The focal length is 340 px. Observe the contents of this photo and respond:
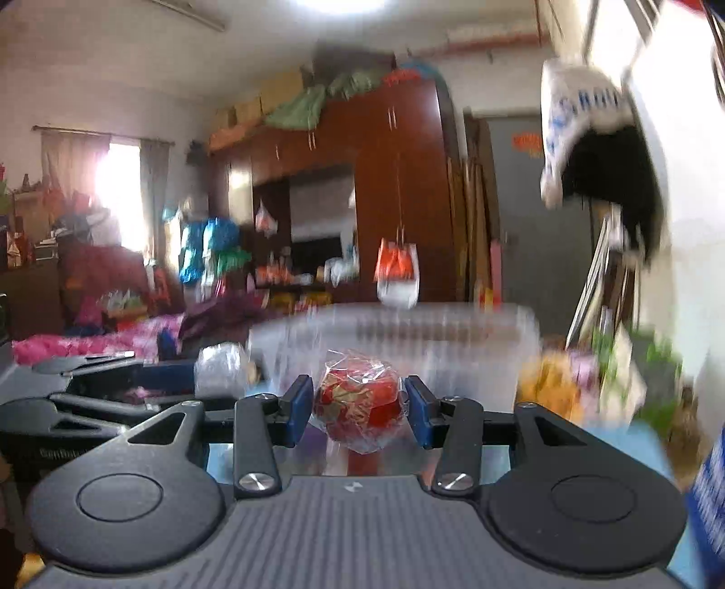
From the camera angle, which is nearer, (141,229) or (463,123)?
(463,123)

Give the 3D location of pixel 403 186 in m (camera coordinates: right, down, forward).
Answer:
(0.339, -0.890, 2.459)

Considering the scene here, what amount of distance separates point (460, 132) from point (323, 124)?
1216 millimetres

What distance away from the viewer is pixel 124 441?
0.058m

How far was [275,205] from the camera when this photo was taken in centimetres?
339.1

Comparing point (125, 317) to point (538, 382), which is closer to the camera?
point (538, 382)

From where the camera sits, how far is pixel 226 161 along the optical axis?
10.840 feet

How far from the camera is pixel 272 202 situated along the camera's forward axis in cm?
336.2

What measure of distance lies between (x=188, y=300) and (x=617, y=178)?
3627 mm

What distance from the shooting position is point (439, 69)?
8.512 ft

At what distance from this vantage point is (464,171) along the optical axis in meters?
2.573

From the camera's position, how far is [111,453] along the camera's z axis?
5.1 cm

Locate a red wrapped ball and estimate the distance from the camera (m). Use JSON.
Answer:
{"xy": [360, 406], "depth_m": 0.129}

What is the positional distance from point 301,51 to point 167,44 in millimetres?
1404

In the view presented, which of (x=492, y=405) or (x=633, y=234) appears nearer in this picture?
(x=492, y=405)

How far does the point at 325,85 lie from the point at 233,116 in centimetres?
128.2

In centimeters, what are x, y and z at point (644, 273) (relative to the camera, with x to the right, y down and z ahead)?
(117.6, -12.3, 101.8)

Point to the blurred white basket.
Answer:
[408, 335]

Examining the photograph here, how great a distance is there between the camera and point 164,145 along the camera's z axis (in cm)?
321.4
